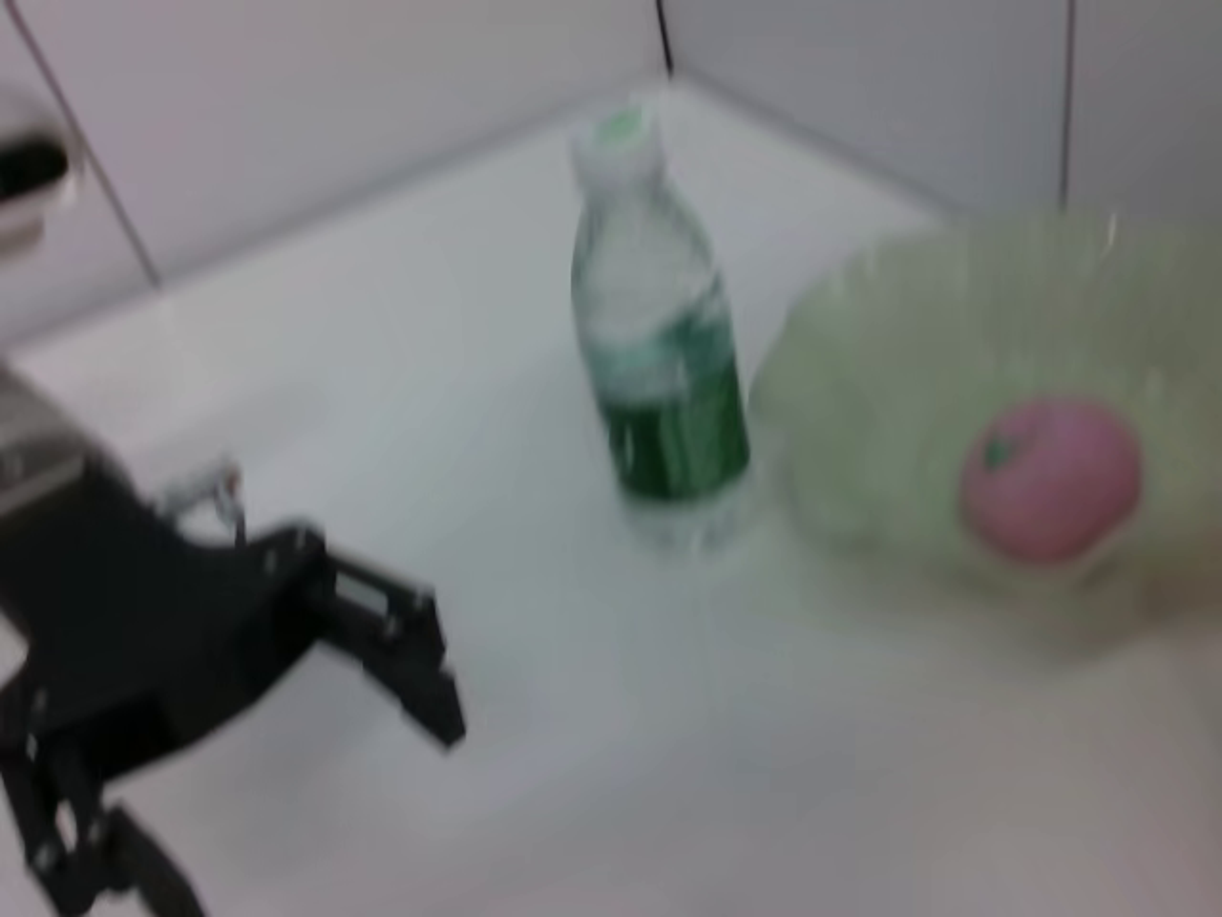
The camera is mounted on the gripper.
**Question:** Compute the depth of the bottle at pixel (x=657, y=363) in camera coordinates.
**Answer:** 429 mm

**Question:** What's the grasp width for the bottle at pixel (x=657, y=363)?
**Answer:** 56 mm

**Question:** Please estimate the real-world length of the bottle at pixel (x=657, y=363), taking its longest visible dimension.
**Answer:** 154 mm

